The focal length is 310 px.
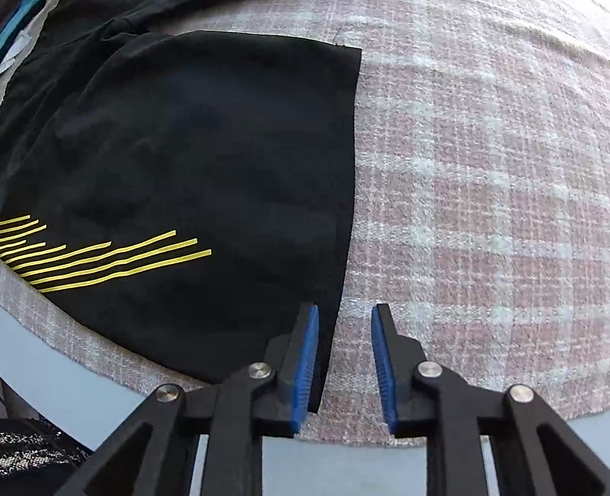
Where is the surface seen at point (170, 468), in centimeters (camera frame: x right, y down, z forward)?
(-3.3, 5.1, 5.3)

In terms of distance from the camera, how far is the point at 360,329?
163 millimetres

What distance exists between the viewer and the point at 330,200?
0.595 ft

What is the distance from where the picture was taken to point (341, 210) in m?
0.18

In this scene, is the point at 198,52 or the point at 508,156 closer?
the point at 508,156

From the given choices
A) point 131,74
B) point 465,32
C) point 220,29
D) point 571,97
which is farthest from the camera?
point 220,29

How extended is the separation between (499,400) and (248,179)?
176mm

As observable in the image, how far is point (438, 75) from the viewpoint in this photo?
18.6 cm

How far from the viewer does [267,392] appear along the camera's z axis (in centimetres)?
7.7

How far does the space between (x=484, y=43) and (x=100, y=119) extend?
0.35 m

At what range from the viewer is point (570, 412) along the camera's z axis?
0.12m

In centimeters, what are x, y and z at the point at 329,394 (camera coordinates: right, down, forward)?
(1.1, 8.2, 16.0)

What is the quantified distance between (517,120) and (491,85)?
3.5 cm

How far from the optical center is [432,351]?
0.496ft

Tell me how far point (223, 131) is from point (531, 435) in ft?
0.73

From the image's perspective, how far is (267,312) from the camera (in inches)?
6.81

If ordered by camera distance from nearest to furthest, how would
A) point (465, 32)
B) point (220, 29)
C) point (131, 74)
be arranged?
point (465, 32), point (131, 74), point (220, 29)

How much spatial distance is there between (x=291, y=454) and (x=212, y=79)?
26.8 centimetres

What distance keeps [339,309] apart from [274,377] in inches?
3.62

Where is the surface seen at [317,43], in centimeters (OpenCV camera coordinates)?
(0.5, -16.1, 20.6)

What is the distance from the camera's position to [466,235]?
0.526 ft

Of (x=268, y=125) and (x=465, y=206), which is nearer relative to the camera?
(x=465, y=206)
